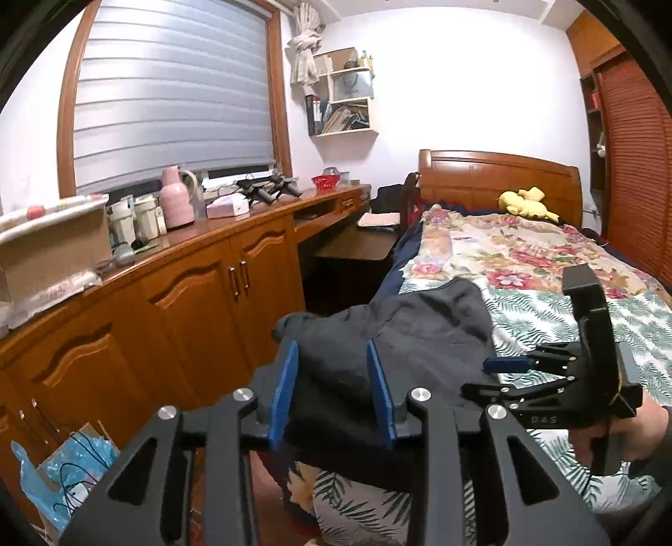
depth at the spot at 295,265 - 1152 mm
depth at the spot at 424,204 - 1674 mm
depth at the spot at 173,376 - 583 mm
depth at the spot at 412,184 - 1268 mm
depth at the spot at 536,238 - 1194 mm
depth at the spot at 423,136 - 1797 mm
